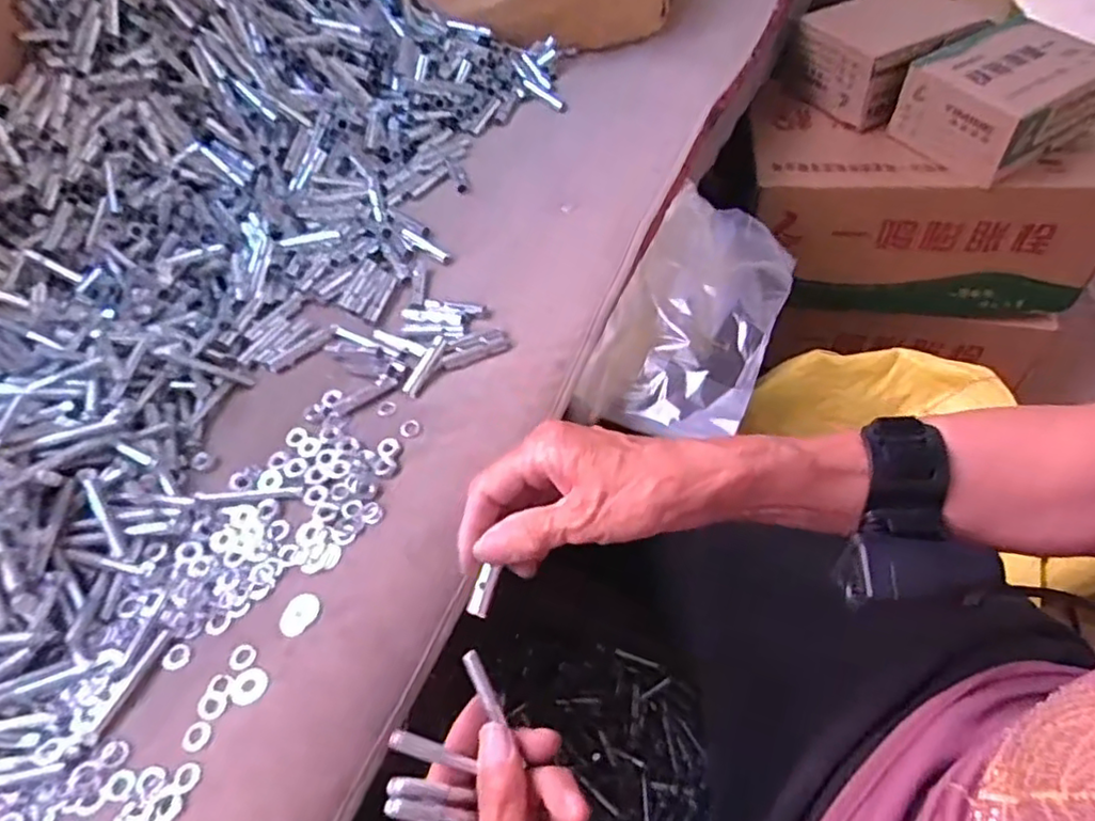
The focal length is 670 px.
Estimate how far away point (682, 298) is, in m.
0.518
